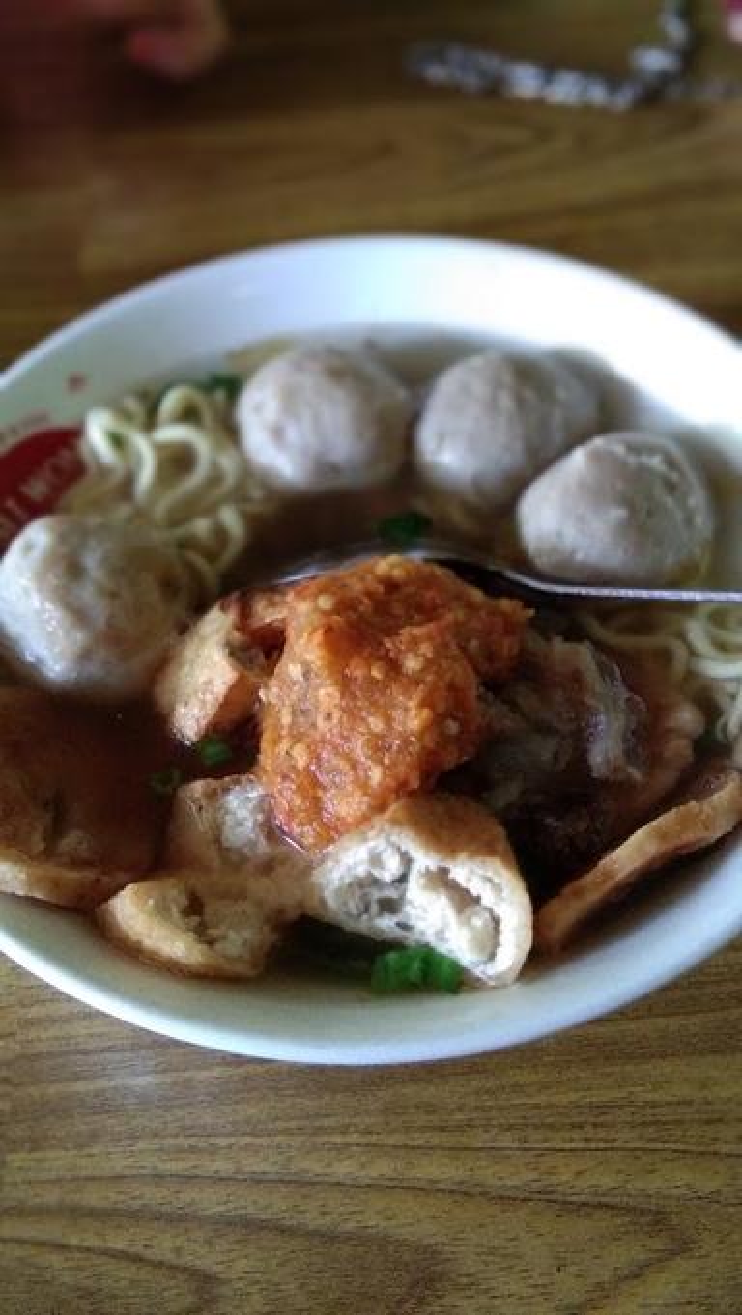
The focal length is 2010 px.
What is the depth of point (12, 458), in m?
0.428
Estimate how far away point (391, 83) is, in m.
0.535
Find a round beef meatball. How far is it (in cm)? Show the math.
Location: (619, 514)
Edge pixels: (516, 522), (712, 506)
Apparent size = √((712 − 516)² + (522 − 506)²) = 197 px
Real size ≈ 3.9 cm
Distance = focal length × real size ÷ apparent size = 2010 × 3.9 ÷ 197 = 39.8 cm
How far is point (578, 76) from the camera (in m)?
0.523
